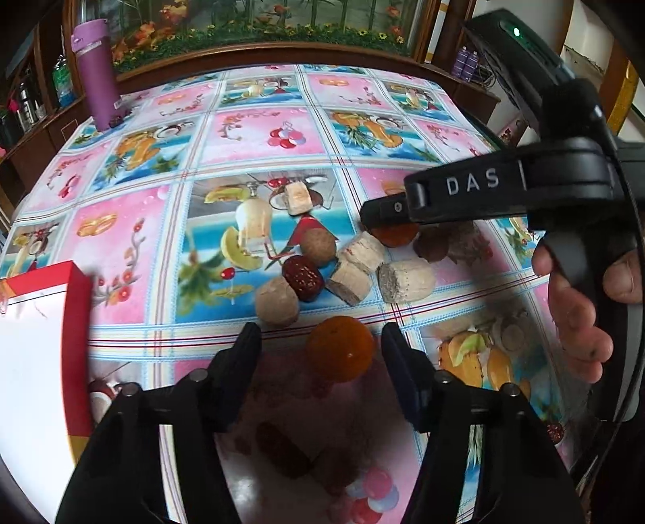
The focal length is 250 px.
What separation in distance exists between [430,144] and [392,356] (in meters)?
0.287

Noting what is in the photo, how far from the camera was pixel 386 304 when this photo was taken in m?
0.145

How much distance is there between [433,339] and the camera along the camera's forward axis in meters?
0.136

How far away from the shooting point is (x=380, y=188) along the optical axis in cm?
20.1

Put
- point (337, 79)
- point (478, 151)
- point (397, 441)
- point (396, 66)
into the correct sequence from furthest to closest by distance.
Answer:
point (396, 66)
point (337, 79)
point (478, 151)
point (397, 441)

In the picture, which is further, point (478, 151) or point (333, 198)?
point (478, 151)

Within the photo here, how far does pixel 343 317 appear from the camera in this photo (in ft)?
0.375

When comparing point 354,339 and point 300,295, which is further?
point 300,295

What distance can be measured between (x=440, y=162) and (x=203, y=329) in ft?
0.944

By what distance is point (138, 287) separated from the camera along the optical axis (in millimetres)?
130

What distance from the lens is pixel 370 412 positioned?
0.110 meters

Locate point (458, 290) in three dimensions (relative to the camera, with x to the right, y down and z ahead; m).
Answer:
(0.099, 0.018, 0.157)

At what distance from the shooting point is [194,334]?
0.121 meters

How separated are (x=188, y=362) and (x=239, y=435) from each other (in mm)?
47

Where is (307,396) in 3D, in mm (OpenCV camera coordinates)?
(-6, 66, 112)

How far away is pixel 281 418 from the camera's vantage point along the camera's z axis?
0.104 m

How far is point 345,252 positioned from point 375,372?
0.068 m

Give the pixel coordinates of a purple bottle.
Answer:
[96,81]

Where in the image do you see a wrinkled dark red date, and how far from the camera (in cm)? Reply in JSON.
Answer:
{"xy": [302, 277], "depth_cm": 13.2}
